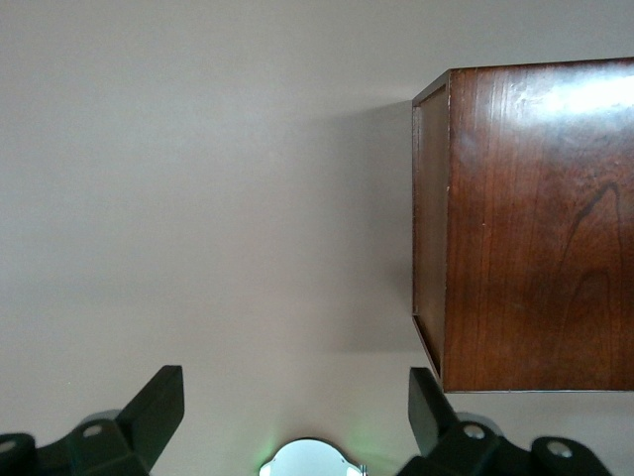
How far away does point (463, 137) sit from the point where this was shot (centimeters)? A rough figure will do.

37 cm

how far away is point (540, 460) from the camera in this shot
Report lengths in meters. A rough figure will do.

0.09 m

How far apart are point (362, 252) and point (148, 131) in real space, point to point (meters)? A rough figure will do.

0.39 m

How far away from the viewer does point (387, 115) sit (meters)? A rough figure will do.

0.57 m

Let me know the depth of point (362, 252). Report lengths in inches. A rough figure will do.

24 in

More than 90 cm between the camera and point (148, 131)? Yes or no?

no

